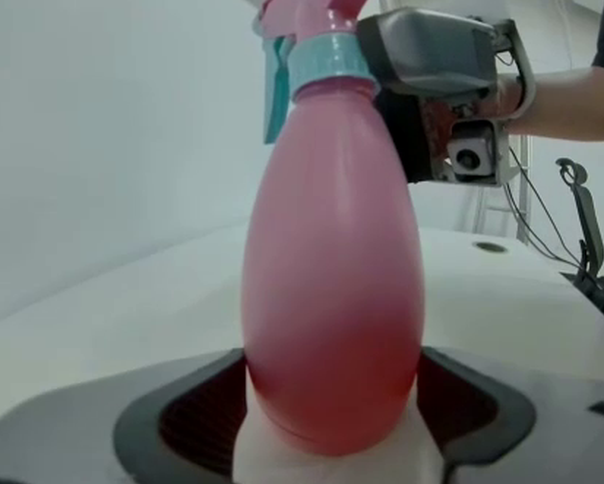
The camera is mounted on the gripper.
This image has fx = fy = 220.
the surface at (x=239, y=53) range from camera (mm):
404
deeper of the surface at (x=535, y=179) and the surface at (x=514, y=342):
surface at (x=535, y=179)
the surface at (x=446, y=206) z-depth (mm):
1695
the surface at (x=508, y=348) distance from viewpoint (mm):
114
